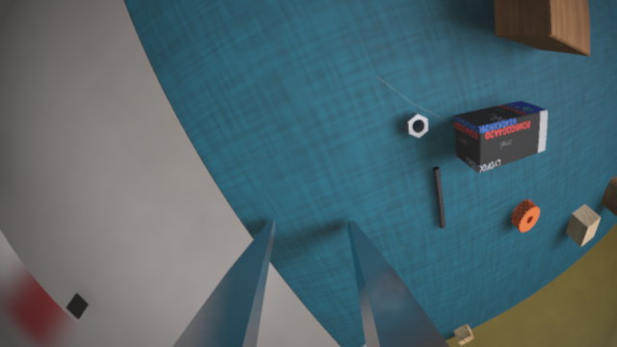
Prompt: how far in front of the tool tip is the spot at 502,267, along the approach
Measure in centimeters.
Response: about 0.5 centimeters

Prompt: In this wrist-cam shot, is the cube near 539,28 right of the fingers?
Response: yes

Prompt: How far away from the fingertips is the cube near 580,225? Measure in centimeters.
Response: about 32.0 centimeters

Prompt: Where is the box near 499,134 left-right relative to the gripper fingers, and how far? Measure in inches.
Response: right by 4.3 inches

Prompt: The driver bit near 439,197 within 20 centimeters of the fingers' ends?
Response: yes

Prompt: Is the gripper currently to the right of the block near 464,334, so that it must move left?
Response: no

